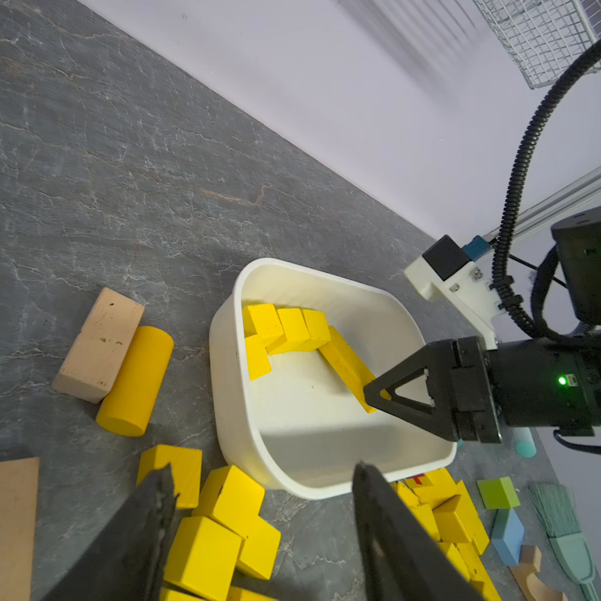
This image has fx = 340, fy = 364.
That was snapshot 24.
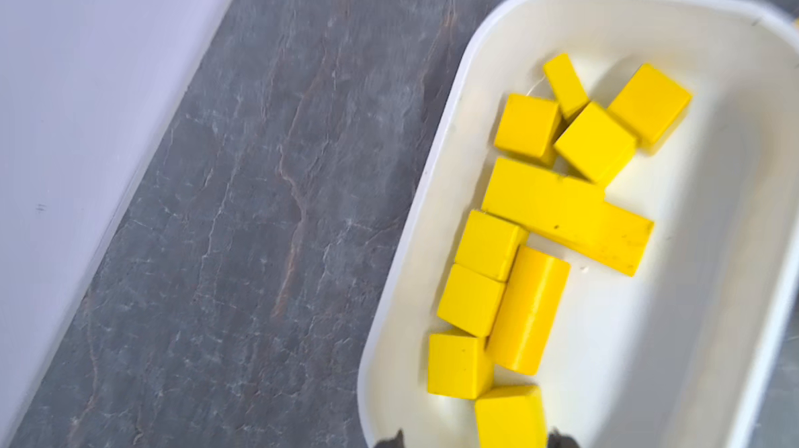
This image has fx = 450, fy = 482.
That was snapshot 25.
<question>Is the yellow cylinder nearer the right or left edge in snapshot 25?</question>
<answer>right</answer>
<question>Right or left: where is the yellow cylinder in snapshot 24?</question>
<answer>left</answer>
